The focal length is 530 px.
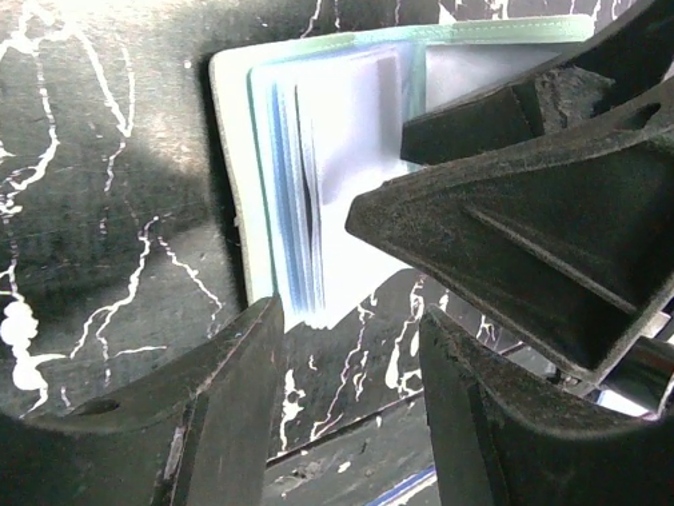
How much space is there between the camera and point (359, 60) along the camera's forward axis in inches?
6.90

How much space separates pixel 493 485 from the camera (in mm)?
69

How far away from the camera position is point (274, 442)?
230mm

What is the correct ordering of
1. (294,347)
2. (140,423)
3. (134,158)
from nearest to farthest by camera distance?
(140,423), (134,158), (294,347)

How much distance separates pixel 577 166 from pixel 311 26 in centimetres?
9.9

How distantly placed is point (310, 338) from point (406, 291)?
0.189 ft

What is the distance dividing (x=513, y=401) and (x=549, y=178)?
0.065 m

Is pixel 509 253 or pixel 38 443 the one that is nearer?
pixel 38 443

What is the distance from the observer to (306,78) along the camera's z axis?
0.540ft

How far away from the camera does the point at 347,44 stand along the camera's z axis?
18.0 centimetres

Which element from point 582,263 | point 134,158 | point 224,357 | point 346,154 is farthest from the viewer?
point 346,154

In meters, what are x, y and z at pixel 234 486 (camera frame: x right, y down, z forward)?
(-0.019, 0.043, 0.096)

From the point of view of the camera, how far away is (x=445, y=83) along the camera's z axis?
20.3 cm

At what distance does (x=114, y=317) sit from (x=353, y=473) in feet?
0.568

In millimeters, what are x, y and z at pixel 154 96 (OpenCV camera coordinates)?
(-51, -44, 148)

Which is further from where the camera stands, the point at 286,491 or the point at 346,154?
the point at 286,491

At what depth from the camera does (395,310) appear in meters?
0.253

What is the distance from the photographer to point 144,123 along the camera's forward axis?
5.87 inches

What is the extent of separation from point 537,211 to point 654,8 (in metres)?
0.089

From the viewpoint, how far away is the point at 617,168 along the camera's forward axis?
0.116 m

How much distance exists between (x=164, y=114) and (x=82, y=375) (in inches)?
3.30

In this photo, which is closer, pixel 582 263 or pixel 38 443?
pixel 38 443

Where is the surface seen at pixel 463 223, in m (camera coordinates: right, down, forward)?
(0.034, -0.008, 0.138)
